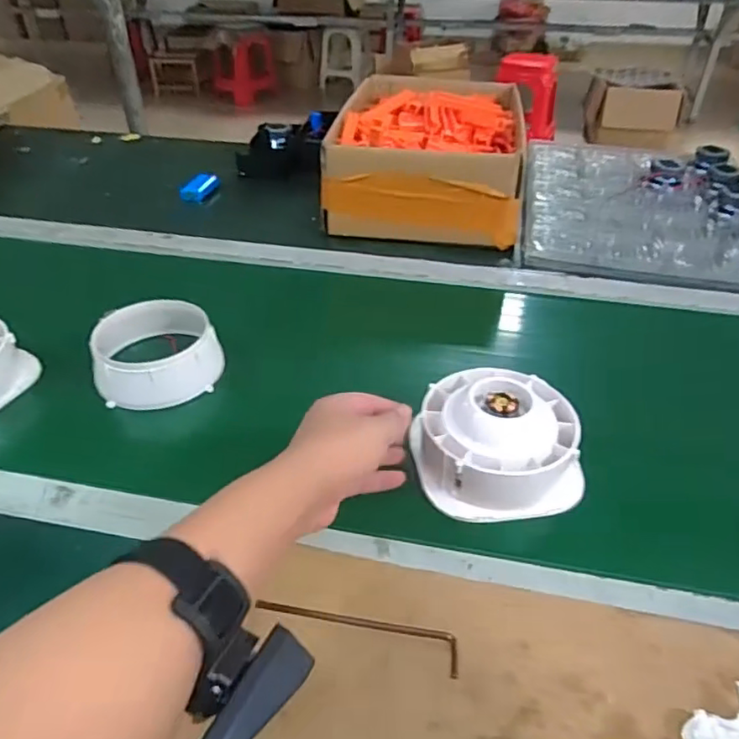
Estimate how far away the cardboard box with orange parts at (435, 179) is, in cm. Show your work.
Endpoints: (320, 162), (523, 162)
True size ≈ 31.0 cm
Size in the image = 523 - 320 = 203 px
Focal length ≈ 590 px
Depth = focal length * true size / size in the image = 590 * 31.0 / 203 = 90.1 cm
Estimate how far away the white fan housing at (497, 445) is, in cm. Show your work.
Endpoints: (409, 445), (580, 445)
True size ≈ 14.5 cm
Size in the image = 580 - 409 = 171 px
Depth = focal length * true size / size in the image = 590 * 14.5 / 171 = 50.0 cm
